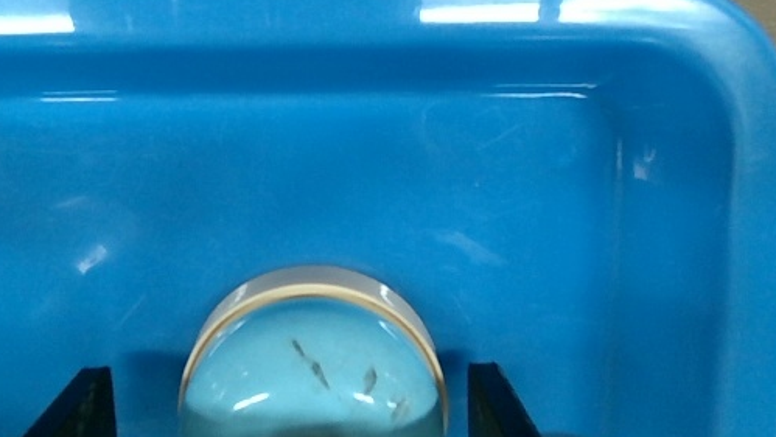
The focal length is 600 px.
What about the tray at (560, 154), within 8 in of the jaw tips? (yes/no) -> Yes
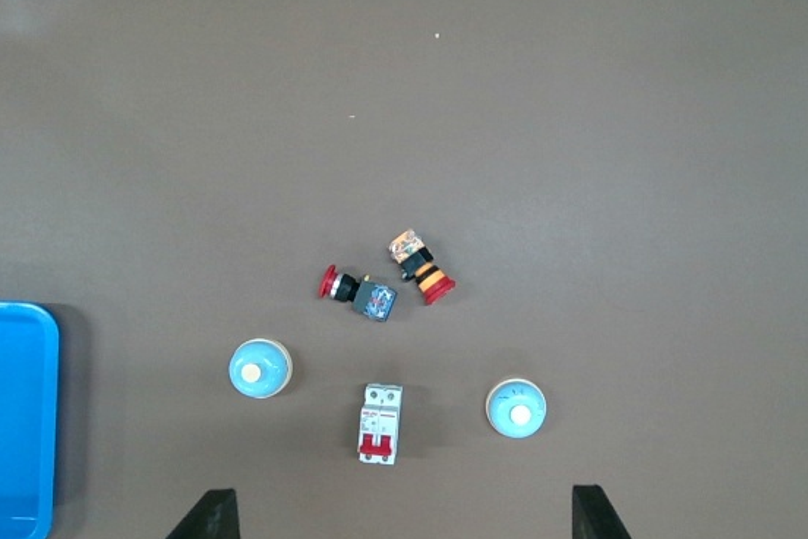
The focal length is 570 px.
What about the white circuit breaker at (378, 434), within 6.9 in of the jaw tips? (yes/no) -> No
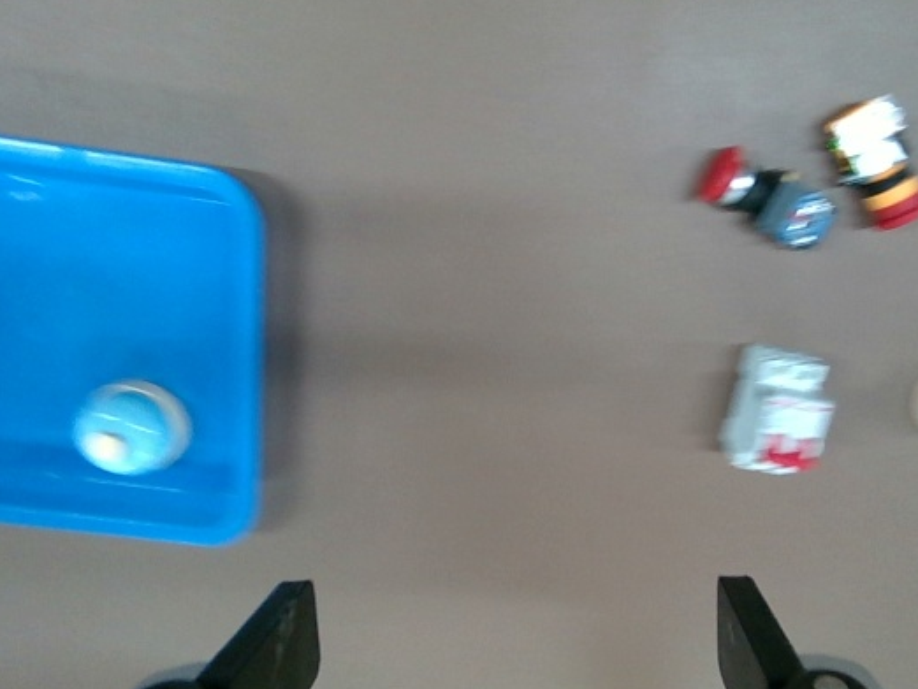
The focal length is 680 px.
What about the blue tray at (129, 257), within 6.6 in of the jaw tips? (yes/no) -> No
